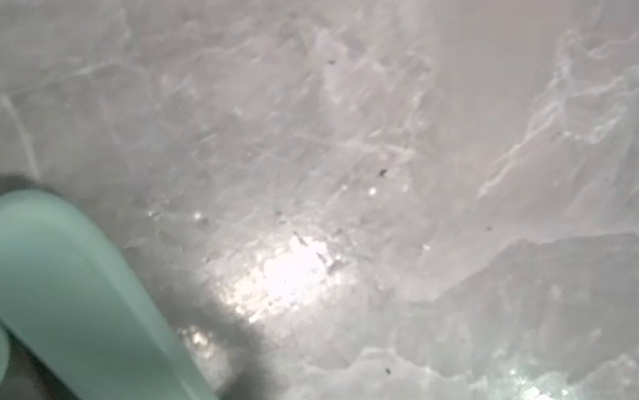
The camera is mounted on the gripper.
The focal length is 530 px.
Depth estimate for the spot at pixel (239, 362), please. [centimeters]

11.3

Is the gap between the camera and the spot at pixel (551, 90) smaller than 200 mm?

Yes

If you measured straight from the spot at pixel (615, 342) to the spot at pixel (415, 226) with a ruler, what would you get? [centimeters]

7.4

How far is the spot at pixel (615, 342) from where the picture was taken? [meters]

0.169

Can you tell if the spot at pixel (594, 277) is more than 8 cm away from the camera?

Yes

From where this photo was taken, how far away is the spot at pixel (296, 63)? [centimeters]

11.1

